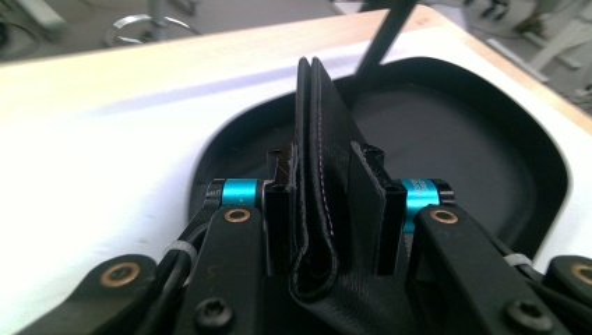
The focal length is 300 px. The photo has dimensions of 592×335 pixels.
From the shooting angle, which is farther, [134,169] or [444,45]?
[444,45]

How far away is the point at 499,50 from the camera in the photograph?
7.317 feet

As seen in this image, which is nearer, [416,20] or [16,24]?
[416,20]

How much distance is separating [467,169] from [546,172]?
0.063 meters

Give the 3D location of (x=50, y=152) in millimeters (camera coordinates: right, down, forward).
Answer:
(-123, -7, 151)

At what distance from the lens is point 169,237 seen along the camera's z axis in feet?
0.467

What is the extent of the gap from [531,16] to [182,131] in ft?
11.347

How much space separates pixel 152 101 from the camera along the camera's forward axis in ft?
0.621

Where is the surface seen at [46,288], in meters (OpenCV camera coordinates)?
(-0.098, 0.047, 0.118)

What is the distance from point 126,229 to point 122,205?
1.3cm

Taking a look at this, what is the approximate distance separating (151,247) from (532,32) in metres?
3.521

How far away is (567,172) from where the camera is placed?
22.1 cm

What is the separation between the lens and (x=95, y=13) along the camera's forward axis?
4.002 ft

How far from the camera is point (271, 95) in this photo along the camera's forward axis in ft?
0.742

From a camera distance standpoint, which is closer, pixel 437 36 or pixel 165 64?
pixel 165 64

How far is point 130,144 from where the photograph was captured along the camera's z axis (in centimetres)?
16.6

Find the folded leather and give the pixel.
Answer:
(321,173)

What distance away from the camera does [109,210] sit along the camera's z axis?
0.467 feet
